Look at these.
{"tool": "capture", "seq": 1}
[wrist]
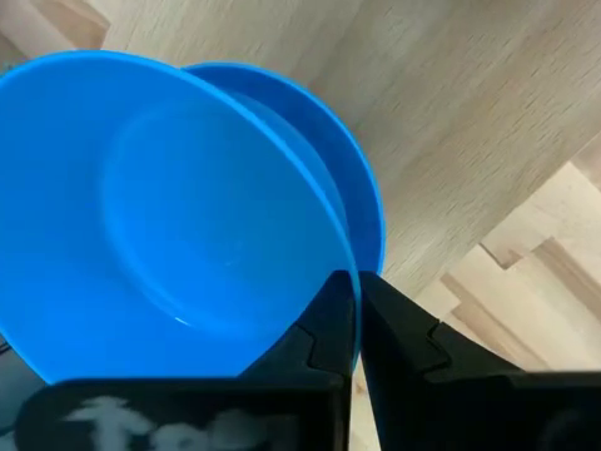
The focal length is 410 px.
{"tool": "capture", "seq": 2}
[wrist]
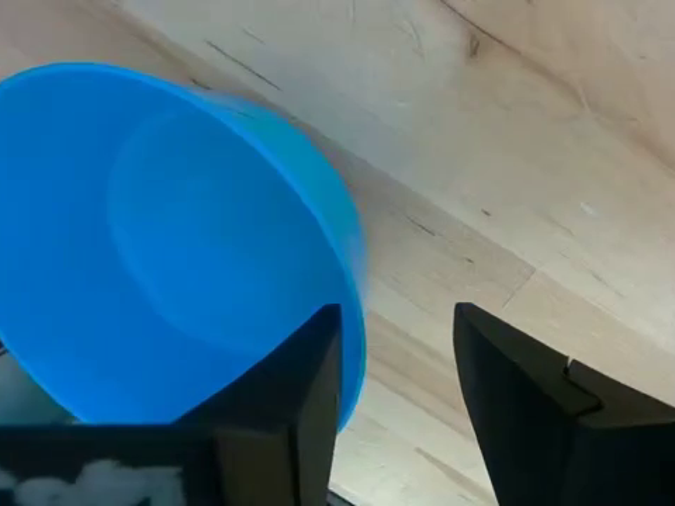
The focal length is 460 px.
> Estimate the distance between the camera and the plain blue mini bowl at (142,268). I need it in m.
~0.175 m
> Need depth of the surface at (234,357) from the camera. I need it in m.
~0.174 m
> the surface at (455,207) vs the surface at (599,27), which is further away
The surface at (455,207)
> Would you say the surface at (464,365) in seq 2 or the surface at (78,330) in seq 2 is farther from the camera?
The surface at (78,330) in seq 2
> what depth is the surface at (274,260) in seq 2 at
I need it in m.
~0.155 m
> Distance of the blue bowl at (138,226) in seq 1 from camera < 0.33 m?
Yep
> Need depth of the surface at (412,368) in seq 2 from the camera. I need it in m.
~0.161 m
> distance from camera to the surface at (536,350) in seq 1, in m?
~0.326 m
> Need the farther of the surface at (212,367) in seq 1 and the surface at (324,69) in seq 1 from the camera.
The surface at (324,69) in seq 1
